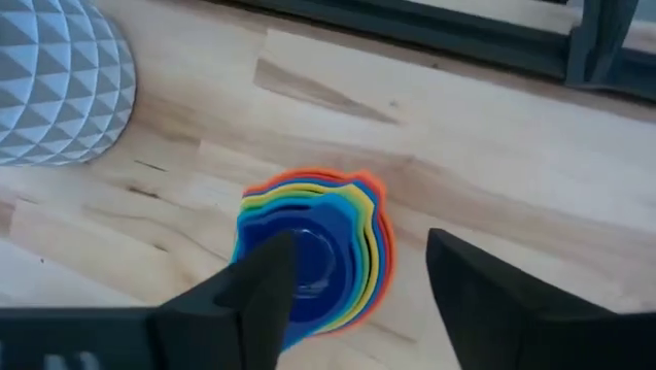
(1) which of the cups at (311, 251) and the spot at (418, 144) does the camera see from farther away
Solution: the spot at (418, 144)
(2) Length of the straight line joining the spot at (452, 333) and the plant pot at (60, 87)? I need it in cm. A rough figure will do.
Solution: 24 centimetres
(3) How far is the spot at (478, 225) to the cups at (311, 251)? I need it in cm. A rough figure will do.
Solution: 12 centimetres
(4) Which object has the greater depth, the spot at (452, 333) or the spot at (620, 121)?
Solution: the spot at (620, 121)
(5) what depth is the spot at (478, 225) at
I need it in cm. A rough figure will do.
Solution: 21 centimetres
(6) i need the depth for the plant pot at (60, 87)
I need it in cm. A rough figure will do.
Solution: 20 centimetres
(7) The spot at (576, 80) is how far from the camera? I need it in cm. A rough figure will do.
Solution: 17 centimetres
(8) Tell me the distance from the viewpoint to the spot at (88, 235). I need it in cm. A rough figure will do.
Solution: 27 centimetres
